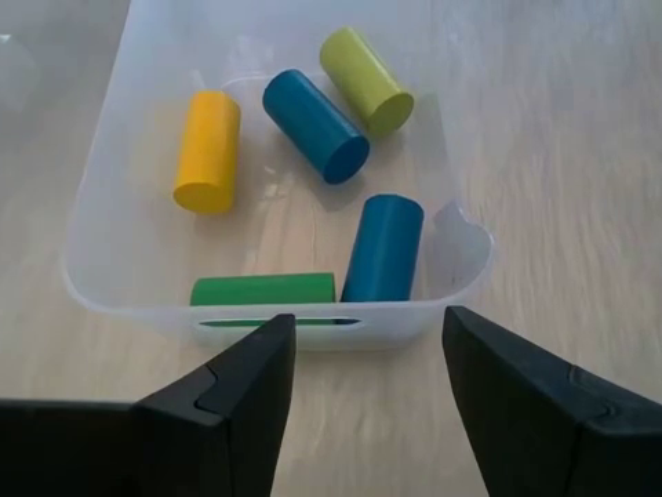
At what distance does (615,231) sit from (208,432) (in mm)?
236

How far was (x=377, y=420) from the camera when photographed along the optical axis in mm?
190

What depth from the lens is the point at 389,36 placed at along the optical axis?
0.965 ft

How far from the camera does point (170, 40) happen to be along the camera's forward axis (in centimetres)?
24.2

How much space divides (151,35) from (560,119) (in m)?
0.226

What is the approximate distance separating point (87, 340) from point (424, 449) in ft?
0.537

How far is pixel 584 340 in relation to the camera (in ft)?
0.663

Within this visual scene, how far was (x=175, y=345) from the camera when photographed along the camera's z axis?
208 millimetres

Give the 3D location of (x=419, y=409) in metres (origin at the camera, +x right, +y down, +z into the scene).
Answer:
(0.038, 0.069, 0.192)

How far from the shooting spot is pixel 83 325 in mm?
215

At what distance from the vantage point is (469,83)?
273mm

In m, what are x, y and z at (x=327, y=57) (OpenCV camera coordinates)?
(-0.002, -0.107, 0.250)

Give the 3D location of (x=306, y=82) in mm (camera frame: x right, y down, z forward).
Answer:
(-13, -87, 235)

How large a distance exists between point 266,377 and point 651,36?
33.3 cm

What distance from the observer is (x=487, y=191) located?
9.39 inches

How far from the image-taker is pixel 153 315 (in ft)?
0.445

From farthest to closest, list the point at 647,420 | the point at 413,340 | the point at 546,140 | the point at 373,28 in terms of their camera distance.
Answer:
the point at 373,28 > the point at 546,140 > the point at 413,340 > the point at 647,420

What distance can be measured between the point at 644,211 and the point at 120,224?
9.94 inches

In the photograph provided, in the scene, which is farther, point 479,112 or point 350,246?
point 479,112

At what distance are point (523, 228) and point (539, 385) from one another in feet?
0.578

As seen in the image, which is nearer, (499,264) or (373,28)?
(499,264)

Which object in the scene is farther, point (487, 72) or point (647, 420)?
point (487, 72)

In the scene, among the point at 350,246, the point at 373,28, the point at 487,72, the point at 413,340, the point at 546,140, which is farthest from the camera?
the point at 373,28
